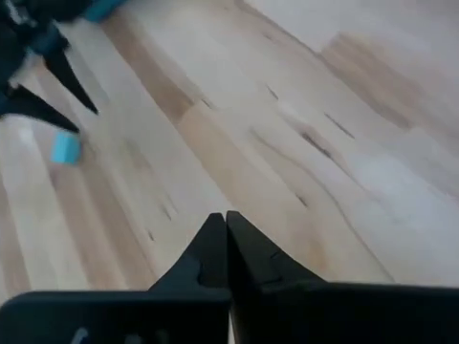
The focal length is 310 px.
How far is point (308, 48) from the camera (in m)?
0.253
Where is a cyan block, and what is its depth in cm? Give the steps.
Pixel: (66, 149)
Edges: (53, 146), (80, 150)
Apparent size = √((80 − 53)² + (150 − 146)²) = 27 px
Actual size ≈ 3.5 cm
Distance = focal length × actual size / apparent size = 310 × 3.5 / 27 = 40.2 cm
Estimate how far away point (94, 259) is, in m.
0.327
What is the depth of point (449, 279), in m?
0.174
